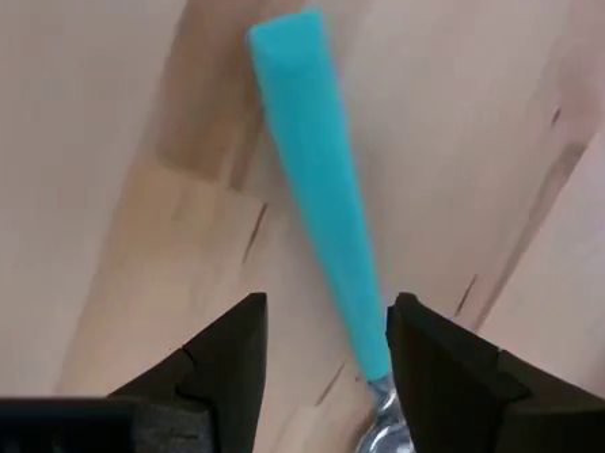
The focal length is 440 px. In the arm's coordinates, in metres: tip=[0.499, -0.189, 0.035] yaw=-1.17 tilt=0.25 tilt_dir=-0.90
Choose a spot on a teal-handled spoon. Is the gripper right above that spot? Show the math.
Teal-handled spoon: pixel (318, 182)
Where the gripper would land: (278, 254)
Gap right in the picture ≈ 0.005 m
Gap up in the picture ≈ 0.028 m
Picture right, in the arm's axes = (cos(yaw), sin(yaw)) = (cos(-1.17), sin(-1.17)) = (0.390, -0.921)
Picture up, in the arm's axes = (-sin(yaw), cos(yaw)) = (0.921, 0.390)
Move = gap right × picture right + gap up × picture up = 0.005 × (0.390, -0.921) + 0.028 × (0.921, 0.390) = (0.028, 0.006) m
Goal = tip + move = (0.499, -0.189) + (0.028, 0.006) = (0.527, -0.183) m
Distance to move = √(0.028² + 0.006²) = 0.029 m
Lined up (within 0.02 m)? 0.029 ≥ 0.02, so no
